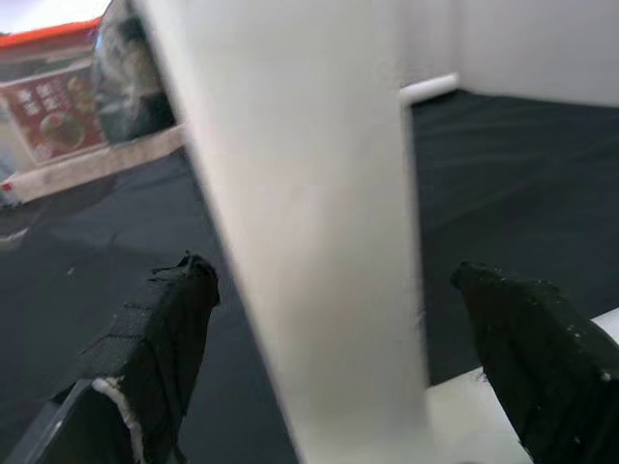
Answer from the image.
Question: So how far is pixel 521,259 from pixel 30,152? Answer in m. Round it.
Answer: I get 1.08 m.

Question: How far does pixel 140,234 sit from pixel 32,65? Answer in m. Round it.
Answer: approx 0.70 m

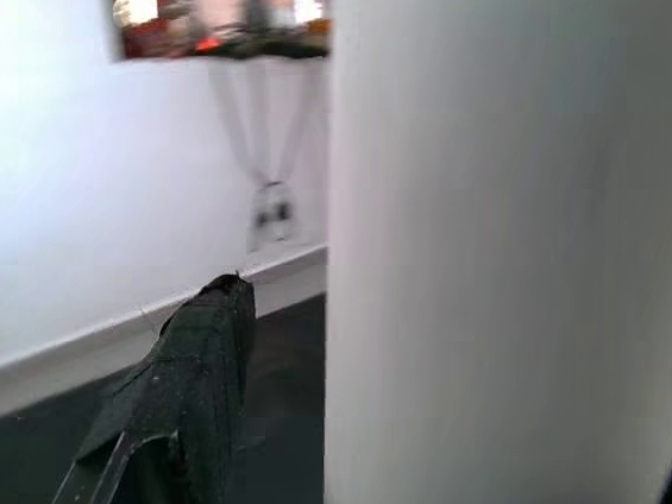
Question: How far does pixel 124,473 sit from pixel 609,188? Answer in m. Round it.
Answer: approx 0.06 m

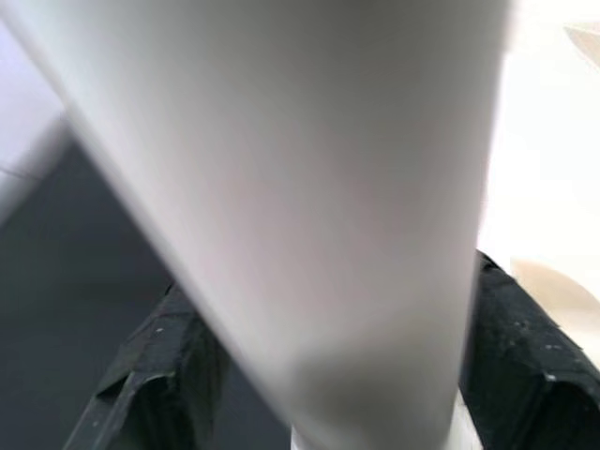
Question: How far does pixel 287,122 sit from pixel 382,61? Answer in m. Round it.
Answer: approx 0.02 m

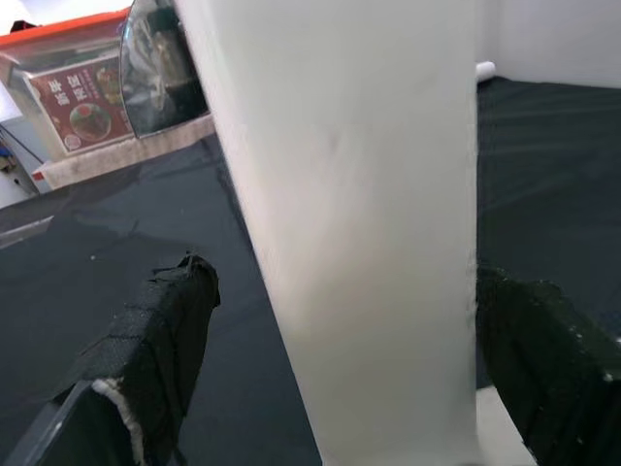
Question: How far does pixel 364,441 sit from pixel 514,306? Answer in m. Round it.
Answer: approx 0.05 m

